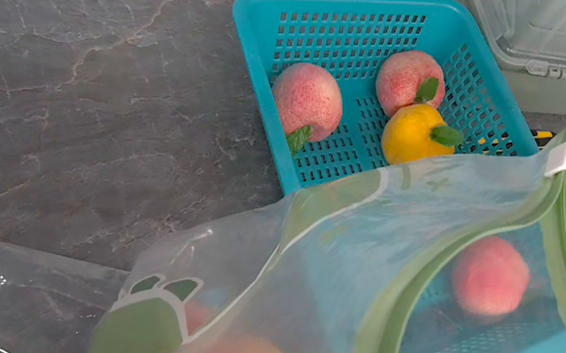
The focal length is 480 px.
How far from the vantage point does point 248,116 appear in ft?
1.649

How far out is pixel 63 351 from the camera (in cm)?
38.1

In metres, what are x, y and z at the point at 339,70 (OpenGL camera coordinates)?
(0.066, 0.108, -0.525)

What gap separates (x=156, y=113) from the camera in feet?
1.583

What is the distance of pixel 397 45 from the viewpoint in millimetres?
526

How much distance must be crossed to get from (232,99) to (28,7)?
0.635ft

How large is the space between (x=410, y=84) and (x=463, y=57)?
0.078m

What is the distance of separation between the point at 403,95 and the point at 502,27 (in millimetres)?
131

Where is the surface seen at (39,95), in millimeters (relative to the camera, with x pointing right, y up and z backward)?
(-200, 64, -466)

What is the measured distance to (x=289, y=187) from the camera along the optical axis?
35.7 cm

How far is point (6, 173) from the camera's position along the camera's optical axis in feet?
1.409

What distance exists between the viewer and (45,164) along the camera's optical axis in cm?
43.9

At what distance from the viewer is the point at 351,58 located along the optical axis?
0.517 m

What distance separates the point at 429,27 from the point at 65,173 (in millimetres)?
377

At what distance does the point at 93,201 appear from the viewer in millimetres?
433

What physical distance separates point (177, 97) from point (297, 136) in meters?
0.122

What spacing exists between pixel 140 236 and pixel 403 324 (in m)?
0.351

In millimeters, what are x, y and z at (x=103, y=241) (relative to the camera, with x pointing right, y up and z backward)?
(-135, -48, -420)
